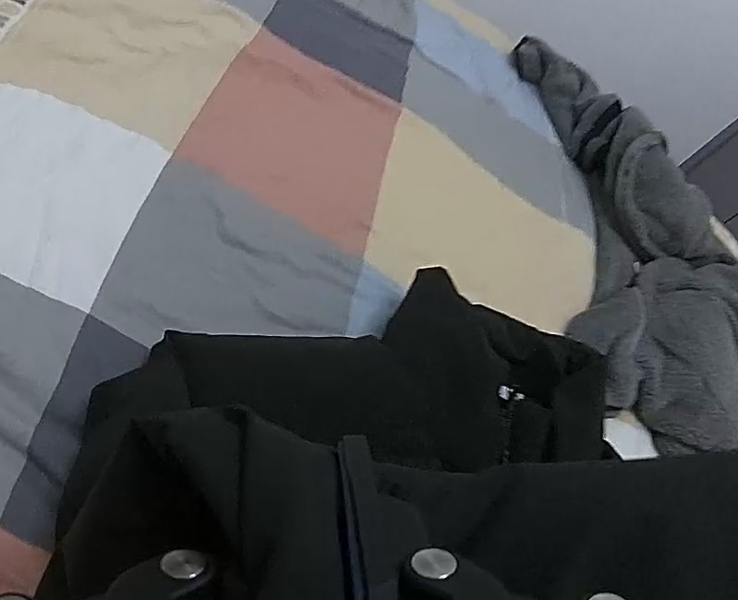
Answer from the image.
Operator: What is the distance between the camera and pixel x=672, y=46, in cm?
Robot: 166.0 centimeters
Operator: Is pixel x=705, y=296 or pixel x=585, y=358 the nearer one?
Robot: pixel x=585, y=358
Operator: how far is it pixel x=659, y=332 to pixel x=438, y=286
Measure in cm.
Robot: 34.5 centimeters
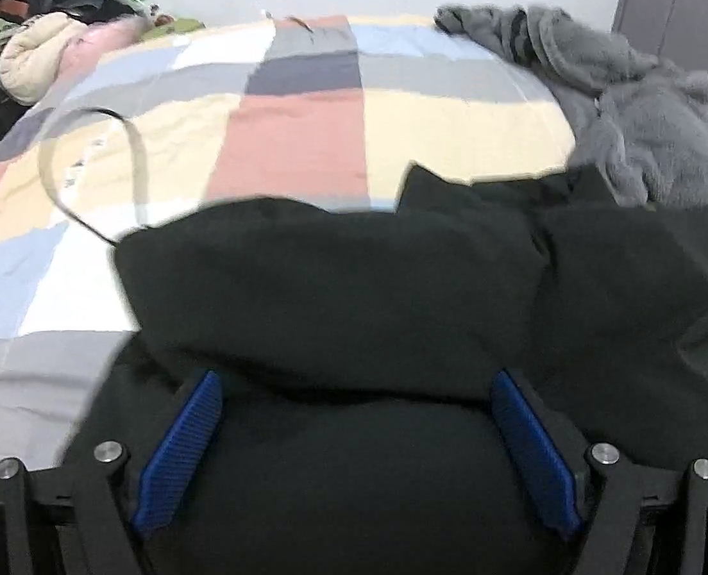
Operator: What is the distance between the camera and pixel x=295, y=183, in cm?
Robot: 39.2 centimeters
Operator: Is pixel x=560, y=156 or pixel x=125, y=460 the nearer one?
Robot: pixel x=125, y=460
Operator: how far is it pixel x=549, y=417 to pixel x=202, y=156
Measure in cm.
Robot: 45.0 centimeters
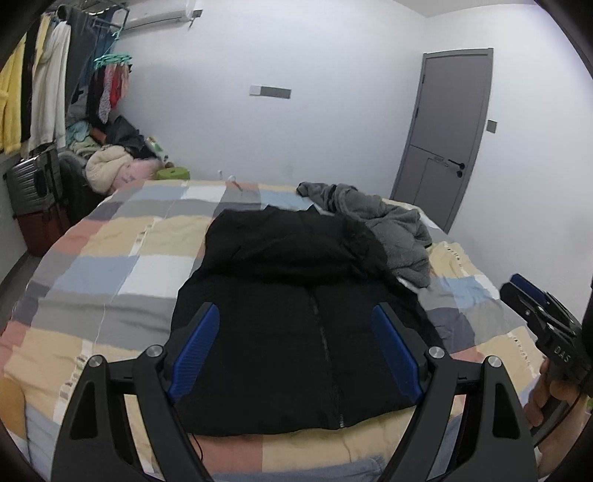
Operator: What is the distance between the camera and pixel x=230, y=135, in cm?
Robot: 174.1 centimeters
Operator: Is pixel x=215, y=59 or pixel x=120, y=350 the nearer one?
Robot: pixel x=120, y=350
Operator: how far is it pixel x=120, y=350 to pixel x=282, y=406
Measure in cm.
Robot: 33.1 centimeters
